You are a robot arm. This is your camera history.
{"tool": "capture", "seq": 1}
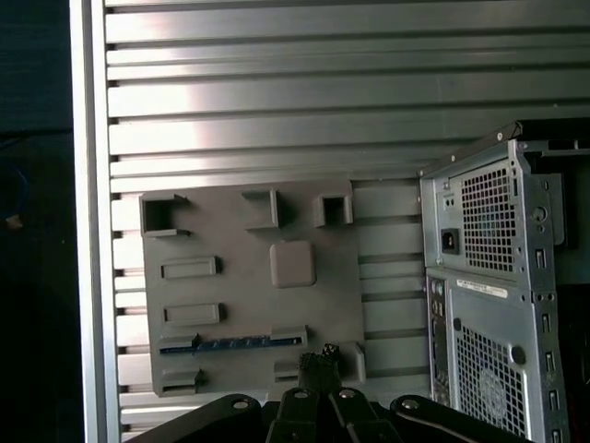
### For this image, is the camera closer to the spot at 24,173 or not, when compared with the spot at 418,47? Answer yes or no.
no

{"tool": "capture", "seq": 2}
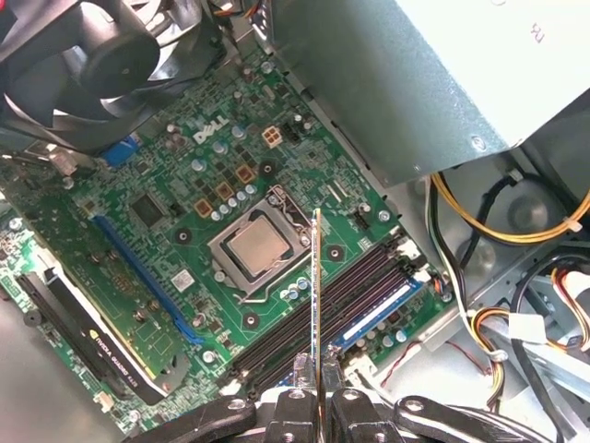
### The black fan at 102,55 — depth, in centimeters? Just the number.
14

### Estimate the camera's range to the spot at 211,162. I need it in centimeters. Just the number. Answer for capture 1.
38

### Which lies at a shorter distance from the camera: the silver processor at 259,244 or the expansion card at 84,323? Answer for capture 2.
expansion card

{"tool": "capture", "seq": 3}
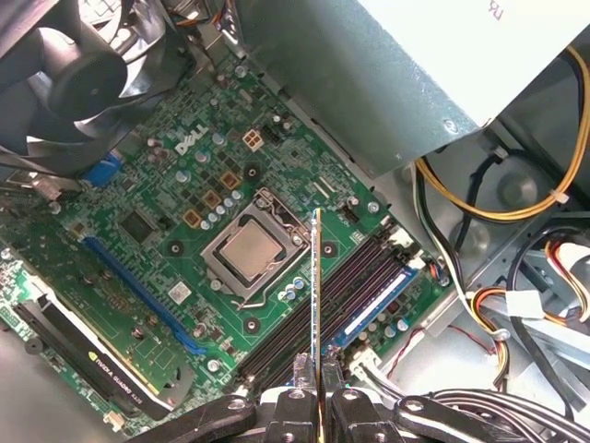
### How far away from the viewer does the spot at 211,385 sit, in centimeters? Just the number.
26

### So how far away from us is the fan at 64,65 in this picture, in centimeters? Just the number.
14

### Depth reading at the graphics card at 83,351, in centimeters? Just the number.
18

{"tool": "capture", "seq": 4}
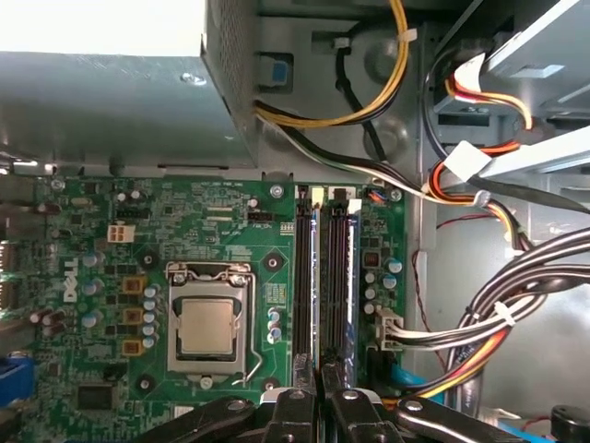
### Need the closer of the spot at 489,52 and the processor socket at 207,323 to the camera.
spot at 489,52

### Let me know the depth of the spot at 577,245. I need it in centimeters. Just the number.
16

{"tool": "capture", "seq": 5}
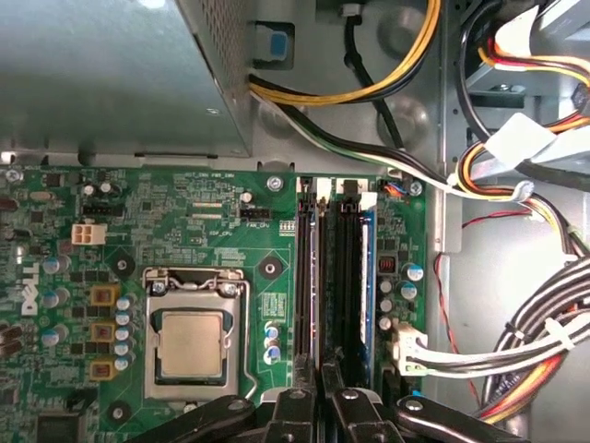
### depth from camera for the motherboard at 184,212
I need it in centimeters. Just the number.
19

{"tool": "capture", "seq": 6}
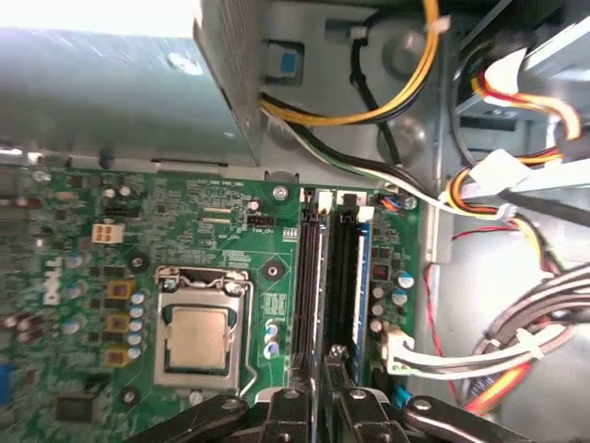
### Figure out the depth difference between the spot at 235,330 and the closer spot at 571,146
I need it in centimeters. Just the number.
7

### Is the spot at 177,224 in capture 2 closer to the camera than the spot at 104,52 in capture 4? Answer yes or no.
no

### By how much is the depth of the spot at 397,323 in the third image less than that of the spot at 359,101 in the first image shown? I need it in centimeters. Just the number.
14

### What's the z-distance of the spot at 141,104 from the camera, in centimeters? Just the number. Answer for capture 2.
20

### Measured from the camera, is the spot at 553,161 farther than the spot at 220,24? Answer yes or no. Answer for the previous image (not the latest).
yes

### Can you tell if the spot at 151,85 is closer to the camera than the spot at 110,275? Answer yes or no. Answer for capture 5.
yes

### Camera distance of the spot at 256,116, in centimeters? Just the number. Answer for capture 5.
20

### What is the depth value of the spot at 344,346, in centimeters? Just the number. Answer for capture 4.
21

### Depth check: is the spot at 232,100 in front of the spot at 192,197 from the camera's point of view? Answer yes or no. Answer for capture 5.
yes

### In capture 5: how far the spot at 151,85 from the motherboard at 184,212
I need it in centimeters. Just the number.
9

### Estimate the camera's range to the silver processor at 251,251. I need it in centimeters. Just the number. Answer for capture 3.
25

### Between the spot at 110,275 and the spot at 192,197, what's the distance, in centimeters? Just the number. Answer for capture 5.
6

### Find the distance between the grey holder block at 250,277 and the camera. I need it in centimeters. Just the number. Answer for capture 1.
37

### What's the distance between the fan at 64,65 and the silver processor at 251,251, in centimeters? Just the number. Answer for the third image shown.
15

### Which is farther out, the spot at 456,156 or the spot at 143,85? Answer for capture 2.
spot at 143,85

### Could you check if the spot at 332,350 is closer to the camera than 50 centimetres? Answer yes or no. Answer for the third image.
yes

